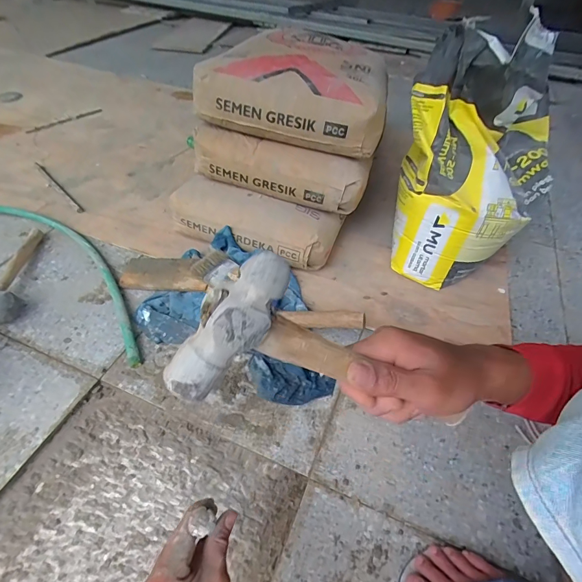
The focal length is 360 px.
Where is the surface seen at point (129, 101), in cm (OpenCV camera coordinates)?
(-64.2, -75.5, 144.7)

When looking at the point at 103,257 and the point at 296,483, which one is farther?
the point at 103,257

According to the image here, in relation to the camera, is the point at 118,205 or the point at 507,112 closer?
the point at 507,112

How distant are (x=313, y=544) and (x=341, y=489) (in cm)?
8.1

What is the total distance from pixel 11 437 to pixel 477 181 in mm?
920

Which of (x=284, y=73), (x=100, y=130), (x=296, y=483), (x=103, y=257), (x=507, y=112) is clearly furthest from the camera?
(x=100, y=130)

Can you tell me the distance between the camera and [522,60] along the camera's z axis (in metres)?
0.643

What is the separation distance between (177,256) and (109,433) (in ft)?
1.287

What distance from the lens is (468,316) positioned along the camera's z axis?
2.529 feet

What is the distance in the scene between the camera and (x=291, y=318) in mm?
679

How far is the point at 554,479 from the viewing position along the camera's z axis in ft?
0.782

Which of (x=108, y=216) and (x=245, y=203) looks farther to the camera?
(x=108, y=216)

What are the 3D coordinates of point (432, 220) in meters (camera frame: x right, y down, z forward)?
(0.292, -0.146, 0.750)

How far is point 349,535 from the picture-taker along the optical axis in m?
0.506

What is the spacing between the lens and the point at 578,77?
1.798m

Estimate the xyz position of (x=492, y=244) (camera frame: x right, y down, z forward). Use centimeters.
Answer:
(42.4, -9.8, 76.5)

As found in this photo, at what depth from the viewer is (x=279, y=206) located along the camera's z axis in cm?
79.5

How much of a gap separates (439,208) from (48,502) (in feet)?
2.719

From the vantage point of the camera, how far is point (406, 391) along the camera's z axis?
0.876 feet

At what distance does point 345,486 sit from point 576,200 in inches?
44.68

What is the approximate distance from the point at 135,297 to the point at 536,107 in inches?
38.43

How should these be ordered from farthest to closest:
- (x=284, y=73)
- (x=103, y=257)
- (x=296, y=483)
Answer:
1. (x=103, y=257)
2. (x=284, y=73)
3. (x=296, y=483)

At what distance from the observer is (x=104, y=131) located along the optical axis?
125.3 centimetres
